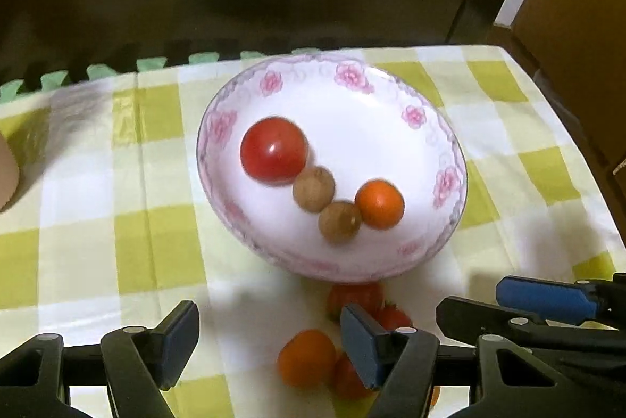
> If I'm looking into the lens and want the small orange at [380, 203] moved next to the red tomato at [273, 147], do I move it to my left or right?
right
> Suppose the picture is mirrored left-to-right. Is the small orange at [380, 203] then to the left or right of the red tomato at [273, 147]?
left
